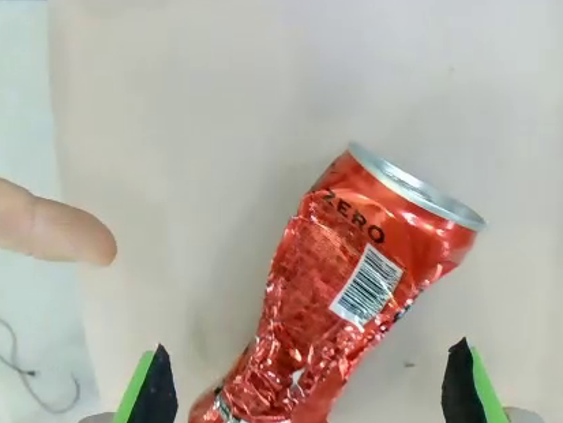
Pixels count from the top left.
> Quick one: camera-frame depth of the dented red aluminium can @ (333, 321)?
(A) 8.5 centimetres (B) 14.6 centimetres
B
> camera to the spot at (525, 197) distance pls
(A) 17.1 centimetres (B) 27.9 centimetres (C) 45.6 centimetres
A
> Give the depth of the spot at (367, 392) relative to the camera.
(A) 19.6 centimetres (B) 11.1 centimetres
A
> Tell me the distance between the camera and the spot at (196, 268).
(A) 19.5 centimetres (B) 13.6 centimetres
A
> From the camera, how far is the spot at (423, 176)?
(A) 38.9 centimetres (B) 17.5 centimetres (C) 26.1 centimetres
B
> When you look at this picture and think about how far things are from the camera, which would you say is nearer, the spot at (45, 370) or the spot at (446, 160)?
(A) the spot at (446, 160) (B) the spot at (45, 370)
A
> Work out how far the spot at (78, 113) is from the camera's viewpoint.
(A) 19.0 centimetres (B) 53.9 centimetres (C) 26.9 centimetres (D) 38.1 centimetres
A
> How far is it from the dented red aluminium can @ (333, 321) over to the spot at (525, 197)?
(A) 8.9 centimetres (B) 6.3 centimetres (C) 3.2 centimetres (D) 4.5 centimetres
A
